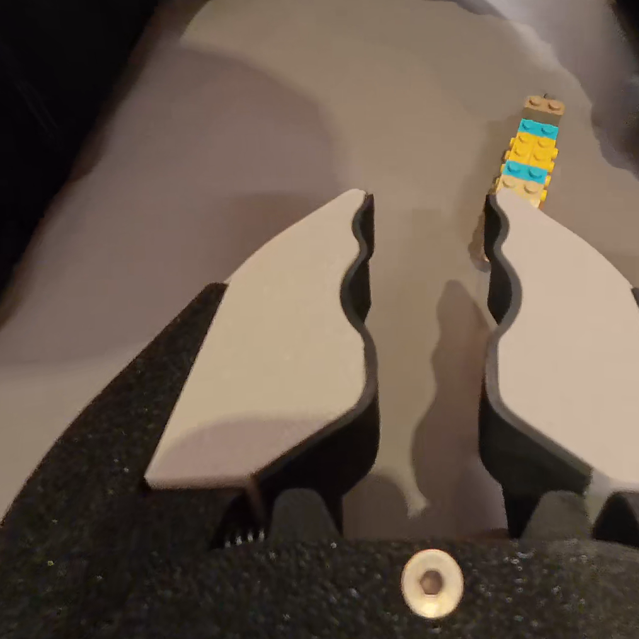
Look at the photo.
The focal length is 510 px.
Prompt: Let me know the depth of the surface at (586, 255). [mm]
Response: 92 mm.

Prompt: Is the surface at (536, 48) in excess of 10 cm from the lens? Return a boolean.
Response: True

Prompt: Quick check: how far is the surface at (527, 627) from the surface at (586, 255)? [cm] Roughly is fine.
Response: 7 cm.

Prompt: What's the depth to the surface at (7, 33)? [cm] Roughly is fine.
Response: 20 cm.

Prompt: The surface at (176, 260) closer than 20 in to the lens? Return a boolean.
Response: True

